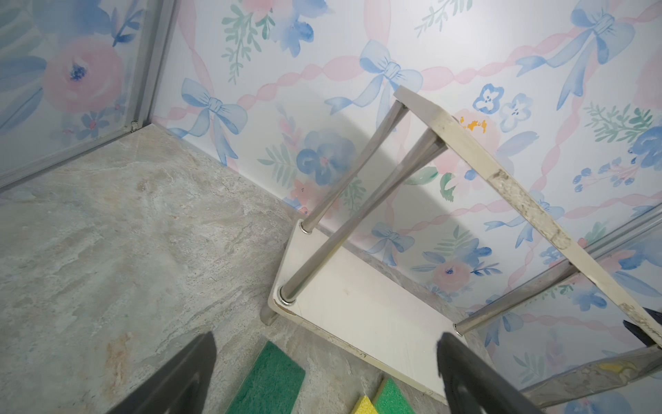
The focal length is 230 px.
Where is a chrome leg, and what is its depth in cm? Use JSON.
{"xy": [426, 150], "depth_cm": 19.8}
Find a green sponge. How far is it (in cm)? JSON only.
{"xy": [270, 388], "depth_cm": 28.7}
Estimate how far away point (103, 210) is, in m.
0.324
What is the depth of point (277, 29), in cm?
44.5
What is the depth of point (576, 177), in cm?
59.6
